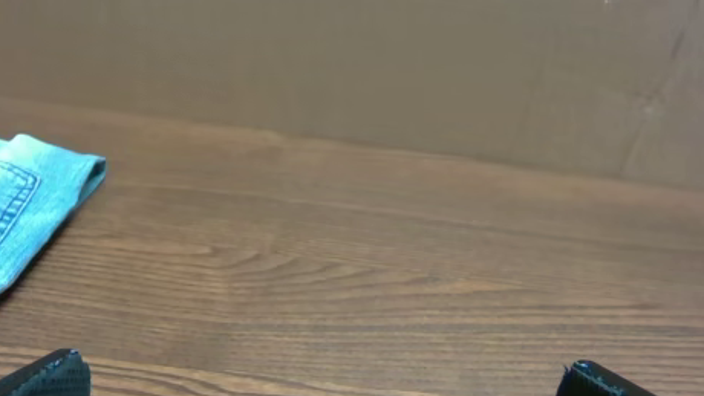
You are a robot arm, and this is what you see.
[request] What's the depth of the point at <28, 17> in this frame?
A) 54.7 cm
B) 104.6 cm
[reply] A)
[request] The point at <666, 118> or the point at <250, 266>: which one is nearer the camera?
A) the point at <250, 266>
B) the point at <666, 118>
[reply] A)
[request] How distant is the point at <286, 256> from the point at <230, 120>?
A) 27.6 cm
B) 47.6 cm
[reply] A)
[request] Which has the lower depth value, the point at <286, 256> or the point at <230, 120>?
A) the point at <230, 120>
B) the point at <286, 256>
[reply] B)
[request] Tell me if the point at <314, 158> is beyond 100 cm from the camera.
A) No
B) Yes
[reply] A)
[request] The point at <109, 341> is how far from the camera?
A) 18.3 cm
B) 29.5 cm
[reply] B)
